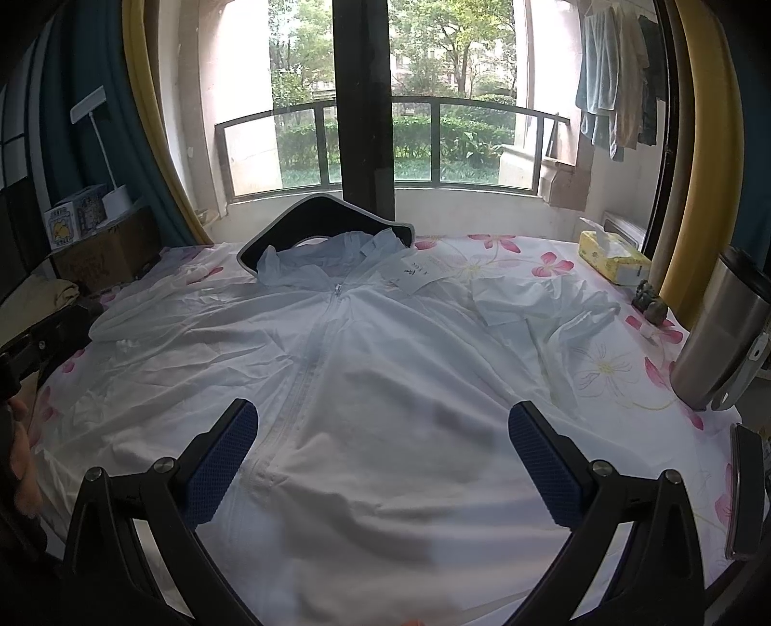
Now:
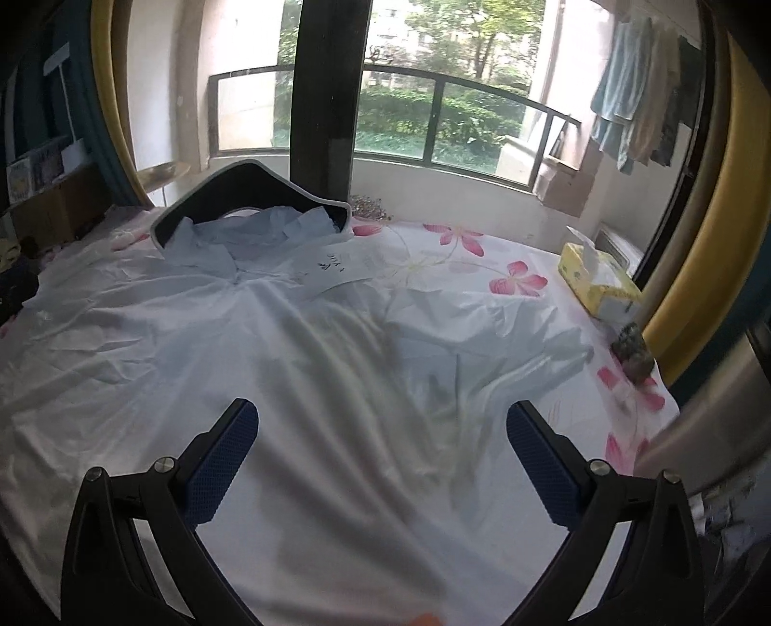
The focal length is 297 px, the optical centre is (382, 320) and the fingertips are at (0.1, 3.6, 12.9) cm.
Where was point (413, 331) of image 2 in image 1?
[496, 303]
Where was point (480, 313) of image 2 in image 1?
[536, 287]
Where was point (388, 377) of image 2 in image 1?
[486, 340]
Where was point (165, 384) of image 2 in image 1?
[305, 374]
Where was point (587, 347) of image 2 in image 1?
[614, 304]
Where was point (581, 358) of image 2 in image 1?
[611, 311]
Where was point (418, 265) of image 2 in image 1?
[476, 265]
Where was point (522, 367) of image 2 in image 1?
[572, 320]
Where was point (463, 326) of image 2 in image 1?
[526, 297]
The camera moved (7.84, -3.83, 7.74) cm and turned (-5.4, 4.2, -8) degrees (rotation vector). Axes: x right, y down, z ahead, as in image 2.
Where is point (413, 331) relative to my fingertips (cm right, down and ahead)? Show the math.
Match in image 1: (496, 303)
Lens distortion: too large to triangulate
Depth by eye: about 24.2 cm
Right of the camera = (x - centre x) * depth / focal length = (413 - 382) * 24.2 / 297 = 2.5 cm
Down from the camera = (y - centre y) * depth / focal length = (331 - 320) * 24.2 / 297 = 0.9 cm
Offset = (right, down, depth) - fingertips = (2.5, 0.9, 24.2) - (0.1, 3.6, 12.9) = (2.4, -2.7, 11.3) cm
If I closed now, would that point be between the fingertips? no
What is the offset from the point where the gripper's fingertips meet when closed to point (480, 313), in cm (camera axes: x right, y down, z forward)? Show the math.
Match in image 1: (536, 287)
Lens distortion: too large to triangulate
Depth by eye: about 24.6 cm
Right of the camera: about 8.4 cm
Down from the camera: about -0.5 cm
Offset = (right, down, depth) - fingertips = (8.4, -0.5, 24.6) - (0.1, 3.6, 12.9) = (8.3, -4.1, 11.7) cm
If I closed now, would that point be between the fingertips? no
